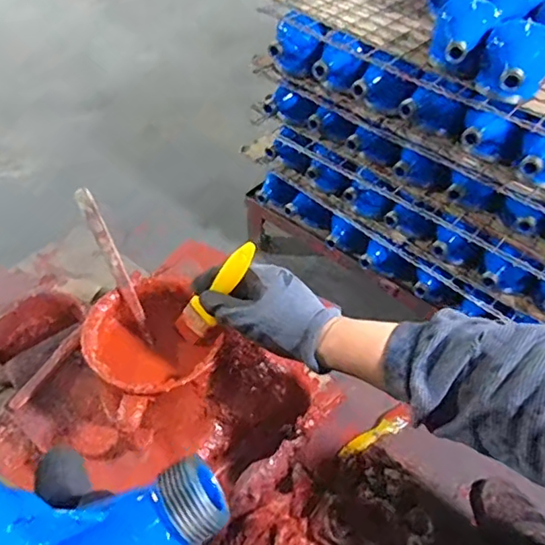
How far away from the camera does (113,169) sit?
154.3 centimetres

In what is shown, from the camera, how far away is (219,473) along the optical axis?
0.576 meters

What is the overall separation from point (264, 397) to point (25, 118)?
57.36 inches

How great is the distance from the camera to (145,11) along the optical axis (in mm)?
2490

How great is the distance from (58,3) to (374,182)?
2040mm

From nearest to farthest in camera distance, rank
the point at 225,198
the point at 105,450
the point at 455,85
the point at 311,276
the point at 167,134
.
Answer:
the point at 105,450 < the point at 455,85 < the point at 311,276 < the point at 225,198 < the point at 167,134

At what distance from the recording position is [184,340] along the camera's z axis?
1.871 ft

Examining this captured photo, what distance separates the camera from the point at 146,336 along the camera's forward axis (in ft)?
1.865

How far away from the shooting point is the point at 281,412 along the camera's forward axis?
589 millimetres

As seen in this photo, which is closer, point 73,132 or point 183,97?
point 73,132

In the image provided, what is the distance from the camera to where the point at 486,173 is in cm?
79.2

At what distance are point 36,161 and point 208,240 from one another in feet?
1.981

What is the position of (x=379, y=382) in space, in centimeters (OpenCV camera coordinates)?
(9.1, 9.4, 44.7)

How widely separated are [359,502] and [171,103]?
1422 millimetres

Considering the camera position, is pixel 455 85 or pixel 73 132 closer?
pixel 455 85

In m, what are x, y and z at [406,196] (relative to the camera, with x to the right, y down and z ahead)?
(0.234, -0.132, 0.913)

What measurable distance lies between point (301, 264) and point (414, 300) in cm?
33.5

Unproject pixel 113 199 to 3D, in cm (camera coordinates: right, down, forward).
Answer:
(-45.3, -20.8, 149.3)

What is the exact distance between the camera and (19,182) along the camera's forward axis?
1.476 meters

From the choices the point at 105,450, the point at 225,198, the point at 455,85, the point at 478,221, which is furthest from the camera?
the point at 225,198

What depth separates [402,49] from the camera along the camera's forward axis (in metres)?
0.826

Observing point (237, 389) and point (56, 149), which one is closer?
point (237, 389)

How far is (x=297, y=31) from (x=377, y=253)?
417 millimetres
